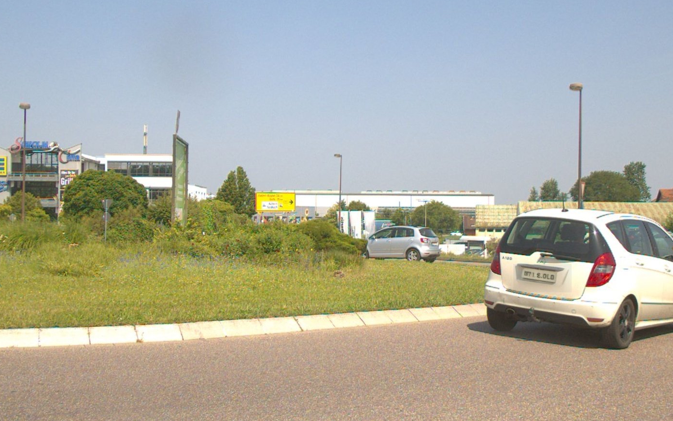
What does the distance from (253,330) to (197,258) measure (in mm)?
6180

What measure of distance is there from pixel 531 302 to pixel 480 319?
0.91 m

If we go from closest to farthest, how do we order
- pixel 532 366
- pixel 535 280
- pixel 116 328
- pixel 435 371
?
pixel 435 371 → pixel 532 366 → pixel 116 328 → pixel 535 280

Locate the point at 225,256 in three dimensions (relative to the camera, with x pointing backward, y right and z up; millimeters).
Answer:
(-15292, -2183, -856)

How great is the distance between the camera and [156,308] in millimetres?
9950

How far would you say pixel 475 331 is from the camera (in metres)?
9.97

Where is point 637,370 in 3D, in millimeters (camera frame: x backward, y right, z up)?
(-7851, 2994, -1524)

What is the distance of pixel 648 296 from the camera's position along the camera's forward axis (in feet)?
31.6

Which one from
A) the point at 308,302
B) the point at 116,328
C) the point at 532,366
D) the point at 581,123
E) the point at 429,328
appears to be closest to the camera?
the point at 532,366

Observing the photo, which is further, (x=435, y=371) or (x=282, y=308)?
(x=282, y=308)

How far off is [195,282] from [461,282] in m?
5.87

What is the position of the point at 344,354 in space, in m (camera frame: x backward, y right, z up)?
(-8.05, 0.09, -1.41)

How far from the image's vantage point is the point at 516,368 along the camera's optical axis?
765cm

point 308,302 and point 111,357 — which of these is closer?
point 111,357

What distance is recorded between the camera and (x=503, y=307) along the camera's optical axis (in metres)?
9.46

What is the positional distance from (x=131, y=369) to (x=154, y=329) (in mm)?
1719

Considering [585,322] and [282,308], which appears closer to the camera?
[585,322]

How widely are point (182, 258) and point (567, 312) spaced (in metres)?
7.77

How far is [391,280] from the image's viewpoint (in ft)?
49.9

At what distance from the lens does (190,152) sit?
23.6 m

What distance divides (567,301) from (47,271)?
8547 millimetres

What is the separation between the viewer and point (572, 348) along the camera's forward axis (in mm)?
8987

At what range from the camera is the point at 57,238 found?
15684 mm
